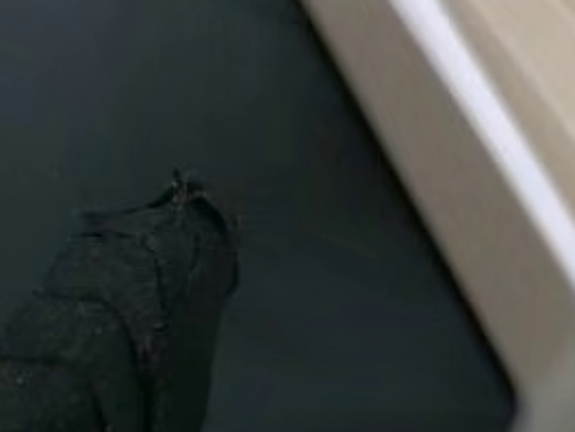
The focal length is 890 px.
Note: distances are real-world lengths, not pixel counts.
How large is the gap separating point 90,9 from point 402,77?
0.104m

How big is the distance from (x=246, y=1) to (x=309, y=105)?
0.197 feet

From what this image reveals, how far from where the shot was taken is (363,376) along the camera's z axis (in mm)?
233

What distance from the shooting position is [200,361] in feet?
0.298

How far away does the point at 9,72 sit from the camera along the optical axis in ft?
0.843

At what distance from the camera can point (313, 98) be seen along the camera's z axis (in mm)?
315

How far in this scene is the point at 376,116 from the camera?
1.031ft

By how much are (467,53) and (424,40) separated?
1.8 centimetres

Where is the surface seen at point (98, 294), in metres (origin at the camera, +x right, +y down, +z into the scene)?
(-0.015, 0.006, 0.078)

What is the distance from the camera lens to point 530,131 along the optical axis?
1.008 feet

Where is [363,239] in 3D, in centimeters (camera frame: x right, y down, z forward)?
(2.3, 0.7, 27.1)

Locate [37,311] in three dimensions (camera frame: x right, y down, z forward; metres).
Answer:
(-0.020, 0.007, 0.077)

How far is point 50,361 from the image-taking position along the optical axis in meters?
0.071

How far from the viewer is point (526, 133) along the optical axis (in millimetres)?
305

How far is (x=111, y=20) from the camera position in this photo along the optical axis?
0.973 ft

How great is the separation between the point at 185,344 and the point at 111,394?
0.014m
